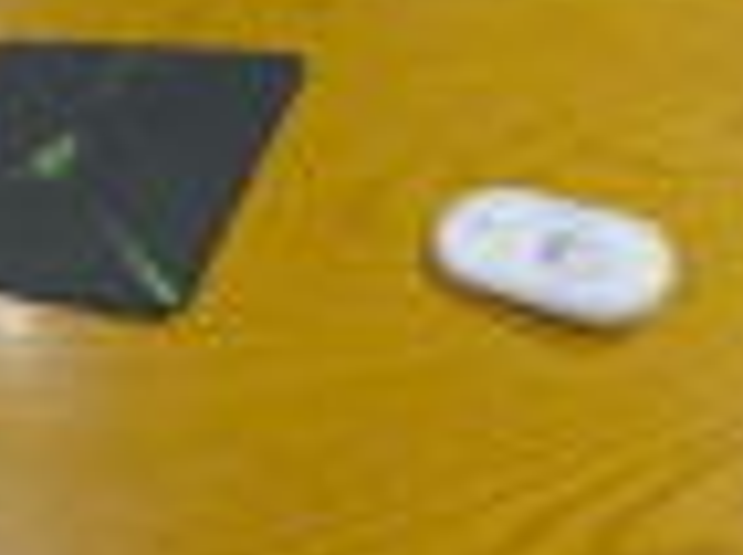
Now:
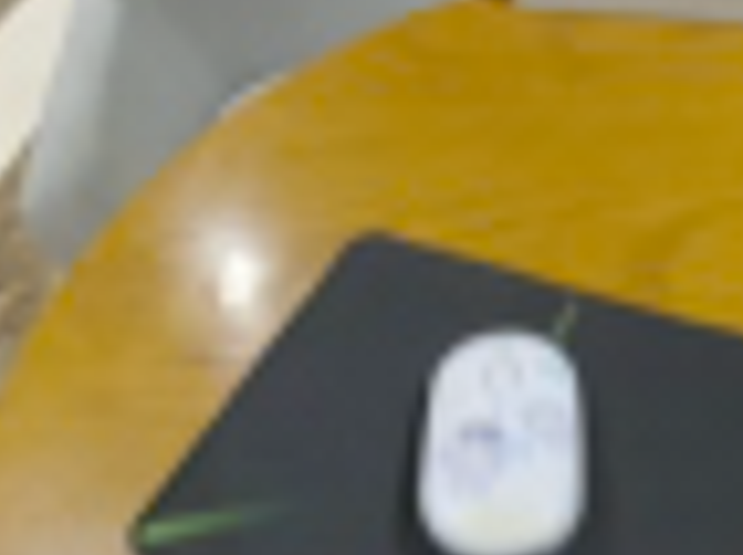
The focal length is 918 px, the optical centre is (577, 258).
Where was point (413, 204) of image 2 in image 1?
[30, 25]
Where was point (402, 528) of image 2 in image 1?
[2, 200]
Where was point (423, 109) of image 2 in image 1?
out of view
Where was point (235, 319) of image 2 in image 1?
out of view
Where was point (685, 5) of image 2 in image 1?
out of view
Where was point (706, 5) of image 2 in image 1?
out of view
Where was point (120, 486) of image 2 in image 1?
out of view
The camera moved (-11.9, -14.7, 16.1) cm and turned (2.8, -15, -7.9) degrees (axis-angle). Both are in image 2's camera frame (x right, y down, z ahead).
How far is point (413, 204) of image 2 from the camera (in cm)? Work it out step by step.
In image 1: (30, 25)
Lens distortion: too large to triangulate
Estimated depth: about 47.2 cm
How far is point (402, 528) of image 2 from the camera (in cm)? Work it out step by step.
In image 1: (2, 200)
Lens distortion: too large to triangulate
Estimated depth: about 33.7 cm
